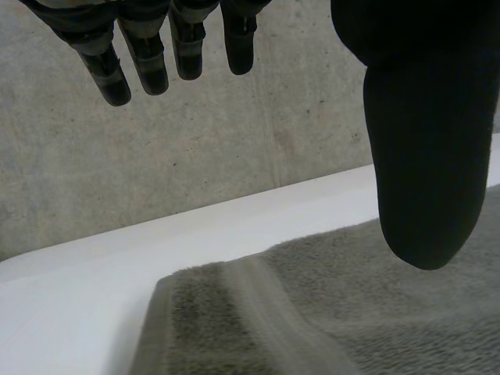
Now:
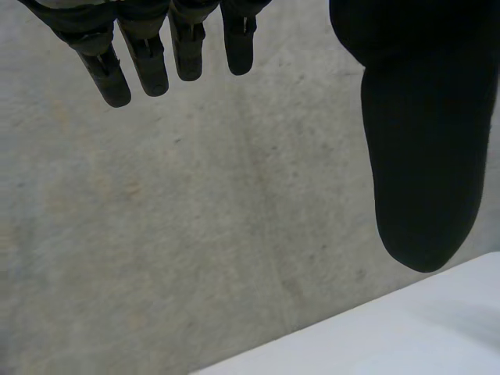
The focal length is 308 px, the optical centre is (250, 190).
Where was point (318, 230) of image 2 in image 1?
[317, 83]
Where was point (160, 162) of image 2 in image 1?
out of view
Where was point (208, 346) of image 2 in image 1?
[194, 190]
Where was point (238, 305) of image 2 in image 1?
[227, 152]
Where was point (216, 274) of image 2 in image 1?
[205, 115]
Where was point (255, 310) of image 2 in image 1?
[244, 159]
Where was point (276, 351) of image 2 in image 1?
[264, 197]
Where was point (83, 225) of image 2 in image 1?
[55, 36]
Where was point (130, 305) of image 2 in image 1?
[111, 135]
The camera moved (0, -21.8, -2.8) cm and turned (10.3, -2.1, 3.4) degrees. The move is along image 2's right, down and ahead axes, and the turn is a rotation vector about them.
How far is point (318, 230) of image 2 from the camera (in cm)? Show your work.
Same point in image 1: (317, 83)
Lens distortion: small
With the camera's turn undone = (317, 83) rotated by (-10.3, 2.1, -3.4) degrees = (321, 137)
Shift in y = 137 - 230 = -93 px
Pixels from centre = 137 - 190 = -53 px
Depth = (focal length * move down - pixels from centre * move ahead) / shift = (308 * (-21.8) - (-53) * (-2.8)) / (-93) = (-6714.4 - 148.4) / (-93) = -6862.8 / (-93) = 73.8 cm
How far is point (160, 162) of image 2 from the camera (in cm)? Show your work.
Same point in image 1: out of view, so can't triangulate
Estimated depth ≈ 64.7 cm
